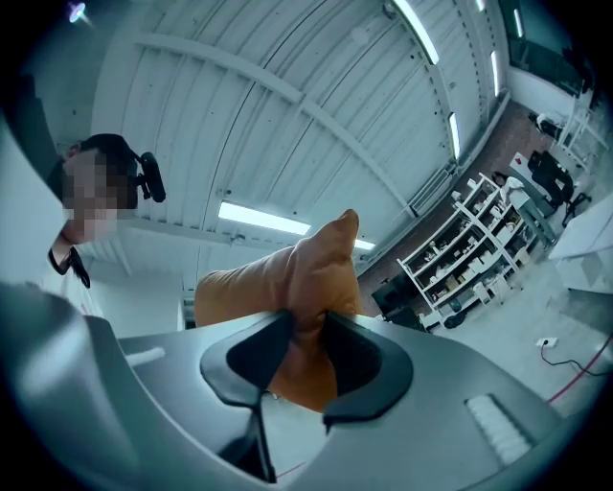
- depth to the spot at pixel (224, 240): 196.2 centimeters
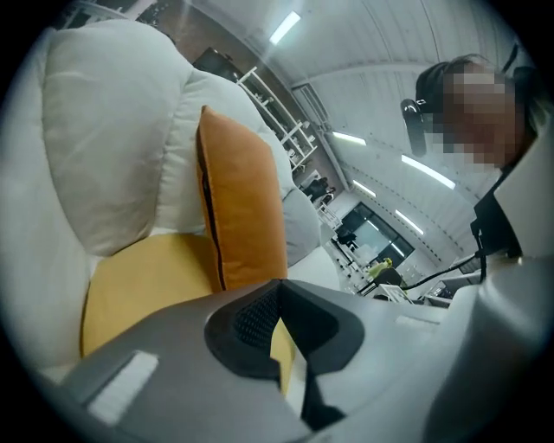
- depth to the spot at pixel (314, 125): 385.3 centimeters
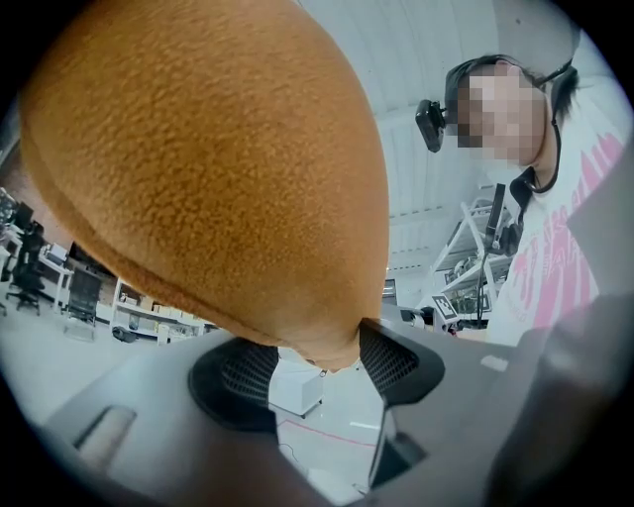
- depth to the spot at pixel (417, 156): 150.6 centimeters
